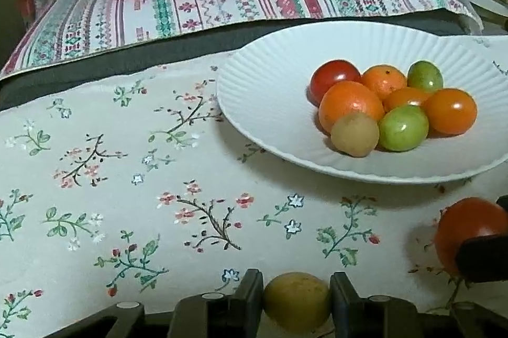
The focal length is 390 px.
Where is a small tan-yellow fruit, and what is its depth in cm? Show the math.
Location: (296, 299)
Endpoints: (297, 272), (297, 333)
Span in the image = 333 - 272 = 61 px
True span ~ 2.3 cm
Distance = focal length * true span / span in the image = 390 * 2.3 / 61 = 14.7 cm
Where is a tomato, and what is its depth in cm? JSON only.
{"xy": [471, 218], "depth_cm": 15.5}
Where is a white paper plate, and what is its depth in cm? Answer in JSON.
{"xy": [261, 86], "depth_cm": 27.0}
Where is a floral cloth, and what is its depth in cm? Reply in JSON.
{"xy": [55, 209], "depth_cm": 21.6}
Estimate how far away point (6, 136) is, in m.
0.242
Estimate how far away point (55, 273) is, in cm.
18.3
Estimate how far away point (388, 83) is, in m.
0.268
